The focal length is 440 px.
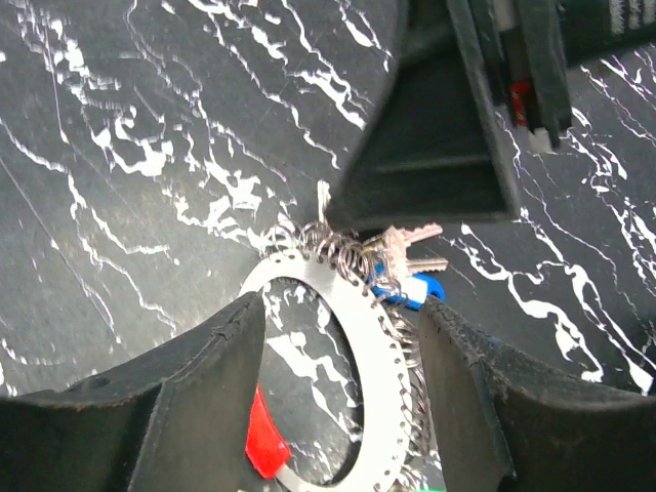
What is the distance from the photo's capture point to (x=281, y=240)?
0.26 meters

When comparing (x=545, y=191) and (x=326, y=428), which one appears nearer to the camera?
(x=326, y=428)

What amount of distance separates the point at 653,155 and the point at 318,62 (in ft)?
0.99

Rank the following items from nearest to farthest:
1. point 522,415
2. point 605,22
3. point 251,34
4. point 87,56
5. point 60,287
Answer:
point 522,415
point 605,22
point 60,287
point 87,56
point 251,34

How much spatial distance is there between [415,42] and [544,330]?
0.727 feet

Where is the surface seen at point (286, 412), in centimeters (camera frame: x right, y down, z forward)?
(-2.1, 8.5, 22.6)

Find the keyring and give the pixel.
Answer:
[372, 354]

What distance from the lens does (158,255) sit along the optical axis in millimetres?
238

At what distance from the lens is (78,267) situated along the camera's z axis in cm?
22.6

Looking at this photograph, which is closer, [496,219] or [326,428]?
[496,219]

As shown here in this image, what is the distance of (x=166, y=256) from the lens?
239mm

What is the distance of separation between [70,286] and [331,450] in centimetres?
15.4

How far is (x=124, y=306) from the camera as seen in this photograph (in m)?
0.23

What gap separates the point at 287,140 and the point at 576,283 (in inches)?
8.69

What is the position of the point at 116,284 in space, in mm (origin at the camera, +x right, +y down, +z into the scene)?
(-107, 20, 228)

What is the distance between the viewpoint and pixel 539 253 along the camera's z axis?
0.30 meters

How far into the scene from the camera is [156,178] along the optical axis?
25.3 cm

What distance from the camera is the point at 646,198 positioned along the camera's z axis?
35.0 cm
